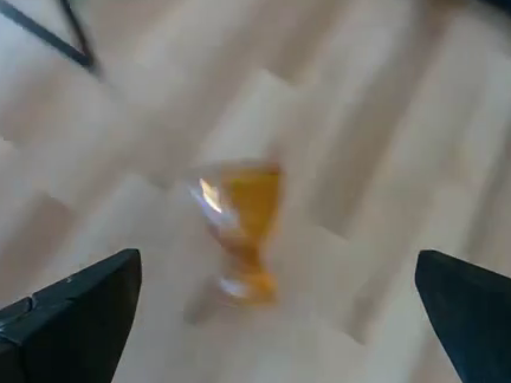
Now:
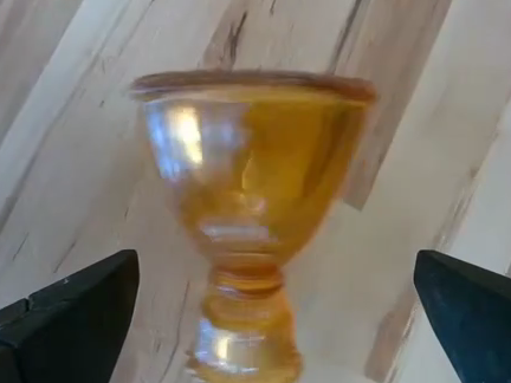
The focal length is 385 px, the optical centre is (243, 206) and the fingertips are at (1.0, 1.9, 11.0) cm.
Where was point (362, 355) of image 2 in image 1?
[342, 318]
